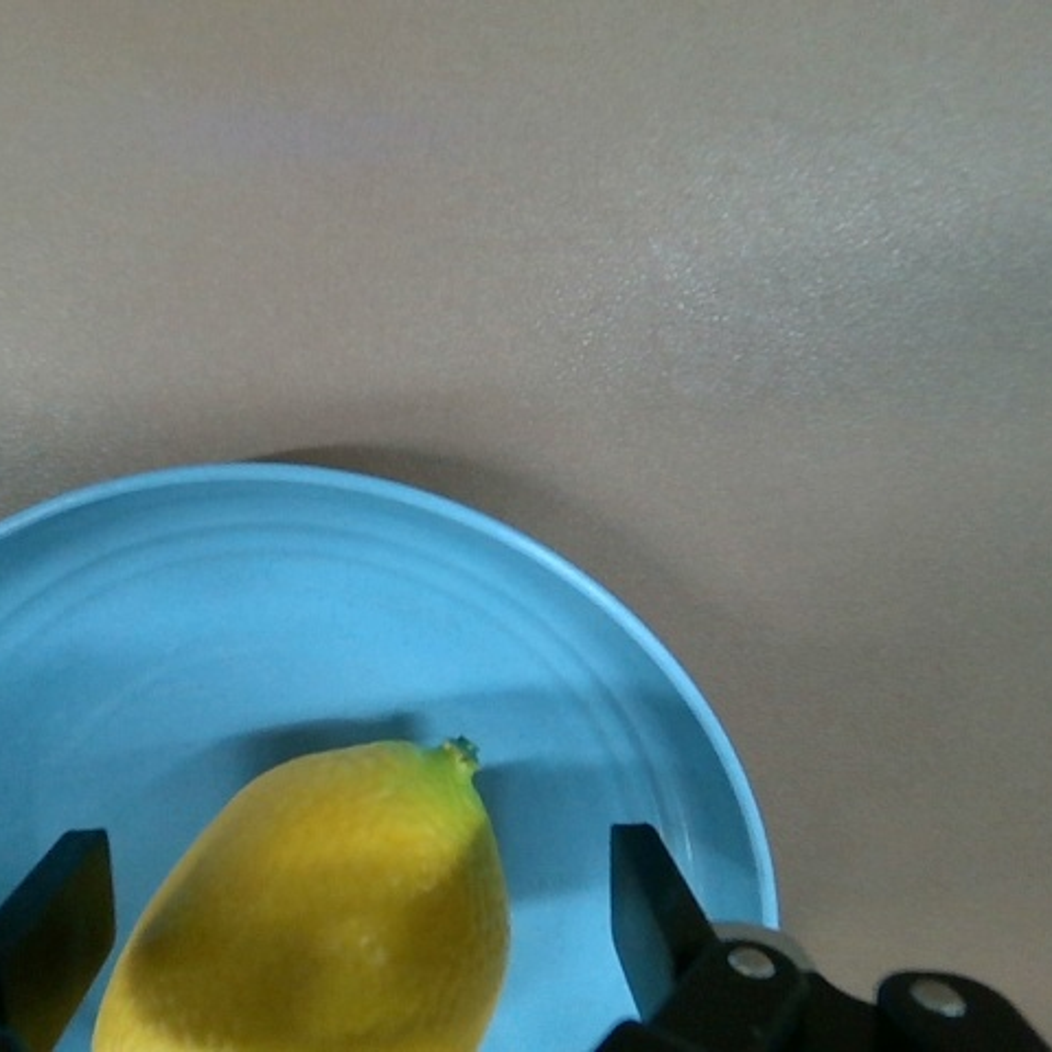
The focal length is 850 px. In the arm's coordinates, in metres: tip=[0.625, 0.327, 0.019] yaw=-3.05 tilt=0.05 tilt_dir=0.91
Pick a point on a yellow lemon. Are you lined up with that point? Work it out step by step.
Yellow lemon: at (327, 912)
Going straight down, the gripper lands at: (363, 838)
Gap right in the picture ≈ -0.003 m
Gap up in the picture ≈ 0.005 m (measured parallel to the ground, though from here the point appears below the landing spot)
Picture right, in the arm's axes = (cos(yaw), sin(yaw)) = (cos(-3.05), sin(-3.05)) = (-0.996, -0.091)
Picture up, in the arm's axes = (-sin(yaw), cos(yaw)) = (0.091, -0.996)
Move = gap right * picture right + gap up * picture up = -0.003 * (-0.996, -0.091) + 0.005 * (0.091, -0.996) = (0.003, -0.005) m
Goal = tip + move = (0.625, 0.327) + (0.003, -0.005) = (0.628, 0.322) m
Distance to move = sqrt(0.003^2 + (-0.005)^2) = 0.006 m
Lined up (within 0.02 m)? 0.006 < 0.02, so yes
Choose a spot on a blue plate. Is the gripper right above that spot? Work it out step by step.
Blue plate: at (150, 636)
Going straight down, the gripper lands at: (363, 838)
Gap right in the picture ≈ -0.045 m
Gap up in the picture ≈ 0.036 m
Picture right, in the arm's axes = (cos(yaw), sin(yaw)) = (cos(-3.05), sin(-3.05)) = (-0.996, -0.091)
Picture up, in the arm's axes = (-sin(yaw), cos(yaw)) = (0.091, -0.996)
Move = gap right * picture right + gap up * picture up = -0.045 * (-0.996, -0.091) + 0.036 * (0.091, -0.996) = (0.048, -0.032) m
Goal = tip + move = (0.625, 0.327) + (0.048, -0.032) = (0.673, 0.295) m
Distance to move = sqrt(0.048^2 + (-0.032)^2) = 0.058 m
Lined up (within 0.02 m)? 0.058 >= 0.02, so no
